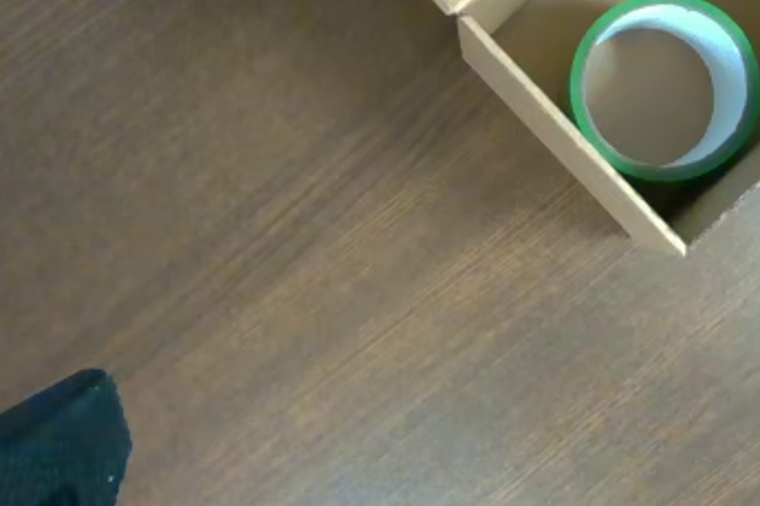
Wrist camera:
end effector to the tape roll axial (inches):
11.6
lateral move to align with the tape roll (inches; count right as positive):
3.9
